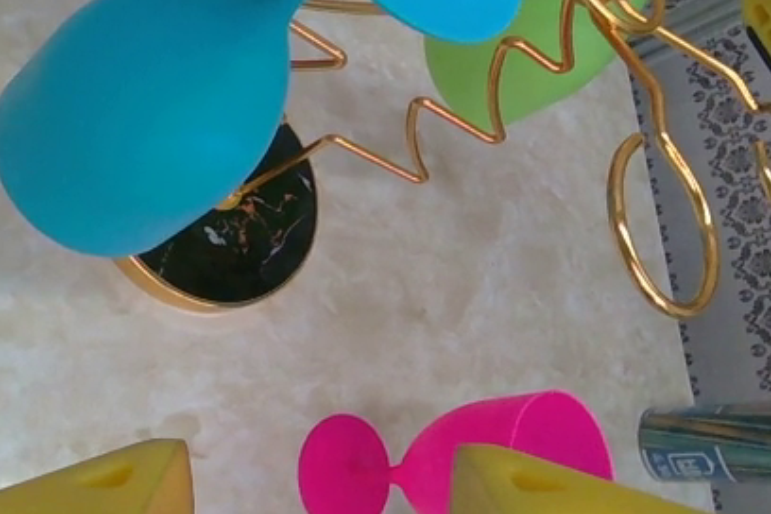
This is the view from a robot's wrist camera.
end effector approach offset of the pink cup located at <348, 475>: 28 centimeters
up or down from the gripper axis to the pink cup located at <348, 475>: down
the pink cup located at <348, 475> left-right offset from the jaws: right 2 centimeters
